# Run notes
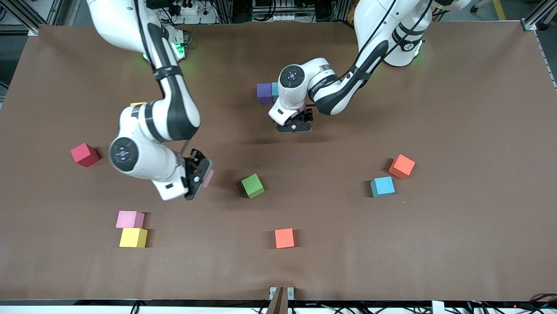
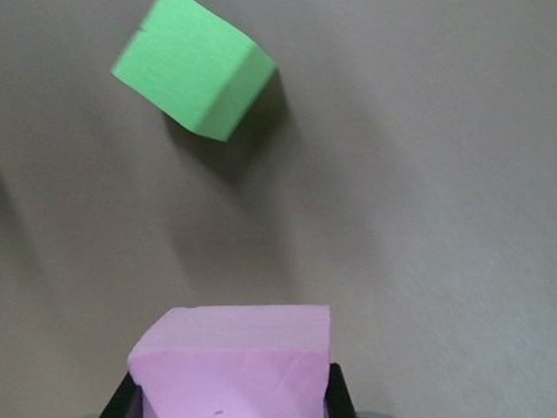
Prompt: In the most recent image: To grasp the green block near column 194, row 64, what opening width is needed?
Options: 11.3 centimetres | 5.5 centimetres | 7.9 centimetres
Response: 7.9 centimetres

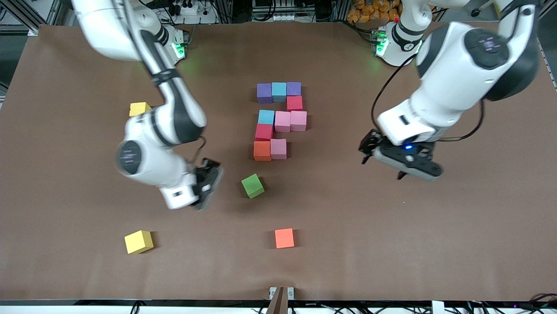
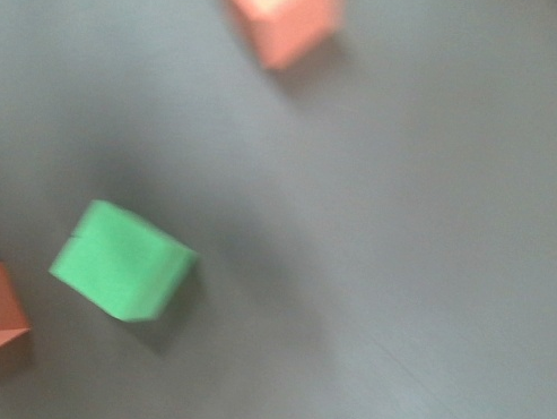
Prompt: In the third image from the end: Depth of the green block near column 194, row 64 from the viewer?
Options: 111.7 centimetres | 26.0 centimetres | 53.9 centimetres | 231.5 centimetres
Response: 26.0 centimetres

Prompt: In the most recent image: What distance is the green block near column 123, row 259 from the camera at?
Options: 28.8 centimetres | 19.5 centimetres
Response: 28.8 centimetres

